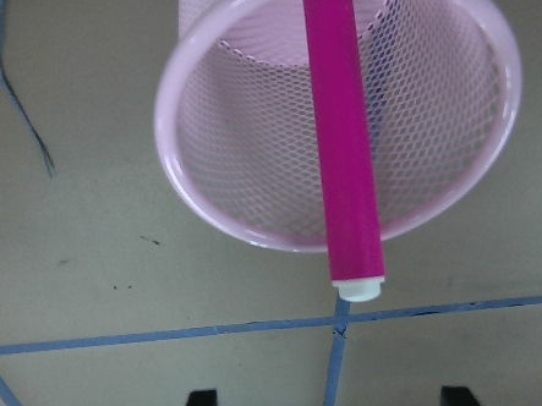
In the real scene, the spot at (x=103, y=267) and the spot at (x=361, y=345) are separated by 19.7cm, point to point.
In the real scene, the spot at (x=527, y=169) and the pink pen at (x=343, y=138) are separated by 19.7cm, point to point.
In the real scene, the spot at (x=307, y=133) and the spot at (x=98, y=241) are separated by 15.6cm, point to point.
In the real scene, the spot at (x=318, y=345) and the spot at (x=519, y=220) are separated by 16.4cm, point to point.
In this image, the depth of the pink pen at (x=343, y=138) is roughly 13.8cm.
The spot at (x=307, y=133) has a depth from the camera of 19.5cm.
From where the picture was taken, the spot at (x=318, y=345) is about 40.5cm away.
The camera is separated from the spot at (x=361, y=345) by 41.1cm.
